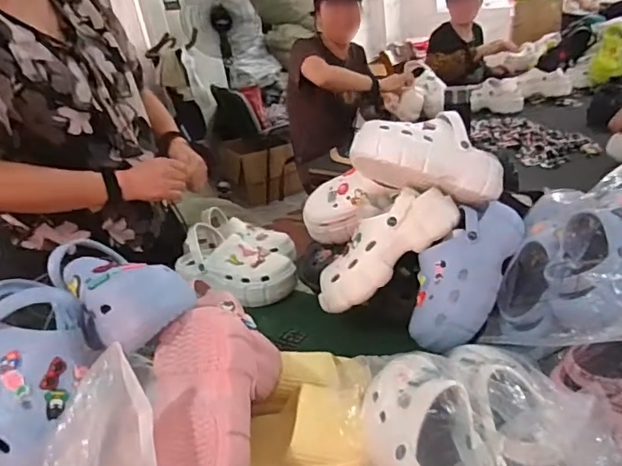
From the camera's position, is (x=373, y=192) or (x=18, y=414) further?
(x=373, y=192)

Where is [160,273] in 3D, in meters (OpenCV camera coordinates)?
(-0.171, 0.049, 0.601)

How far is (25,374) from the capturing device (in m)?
0.53

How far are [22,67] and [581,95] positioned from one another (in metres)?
2.09

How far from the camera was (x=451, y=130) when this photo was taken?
2.660 feet

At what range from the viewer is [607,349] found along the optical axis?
581 millimetres

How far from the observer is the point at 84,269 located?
2.096 ft

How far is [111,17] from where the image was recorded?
3.787 feet

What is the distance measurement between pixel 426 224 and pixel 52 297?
0.51m

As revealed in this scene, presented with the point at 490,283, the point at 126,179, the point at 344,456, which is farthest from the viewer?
the point at 126,179

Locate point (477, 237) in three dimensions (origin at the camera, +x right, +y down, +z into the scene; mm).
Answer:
(263, 7, 756)

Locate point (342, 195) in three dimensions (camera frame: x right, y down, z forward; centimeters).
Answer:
(6.2, -6.7, 91.3)

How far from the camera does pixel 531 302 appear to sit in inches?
27.77

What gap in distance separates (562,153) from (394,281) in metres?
0.79

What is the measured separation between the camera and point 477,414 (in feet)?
1.72

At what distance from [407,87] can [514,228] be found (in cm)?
120.4

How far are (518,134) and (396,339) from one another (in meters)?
0.95

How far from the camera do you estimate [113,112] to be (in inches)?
40.66

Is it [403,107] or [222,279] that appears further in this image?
[403,107]

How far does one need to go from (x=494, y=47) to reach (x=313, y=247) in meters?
1.79

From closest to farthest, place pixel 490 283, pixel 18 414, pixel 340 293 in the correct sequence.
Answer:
pixel 18 414
pixel 490 283
pixel 340 293

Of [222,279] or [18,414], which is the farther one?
[222,279]

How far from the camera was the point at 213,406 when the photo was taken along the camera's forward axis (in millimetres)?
526
